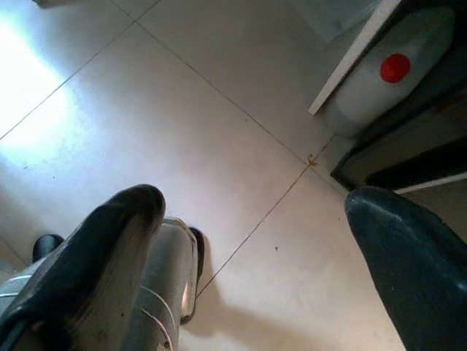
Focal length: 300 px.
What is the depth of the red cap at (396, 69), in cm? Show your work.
True span ≈ 4.5 cm
Edges: (385, 58), (404, 77)
Span in the image = √((404 − 385)² + (77 − 58)²) = 27 px
Distance = focal length × true span ÷ span in the image = 300 × 4.5 ÷ 27 = 50.0 cm
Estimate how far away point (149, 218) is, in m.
0.084
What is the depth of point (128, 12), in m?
0.755
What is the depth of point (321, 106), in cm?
69.0
